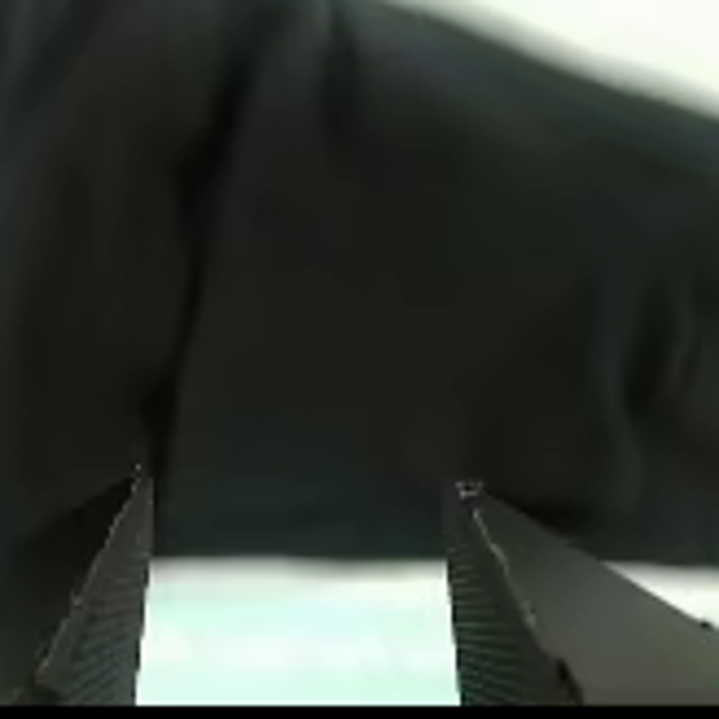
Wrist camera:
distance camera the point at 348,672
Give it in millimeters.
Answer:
It's roughly 334 millimeters from the lens.
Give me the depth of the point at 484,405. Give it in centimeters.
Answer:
Approximately 35.1 centimeters.
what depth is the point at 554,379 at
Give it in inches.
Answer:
About 14.4 inches.
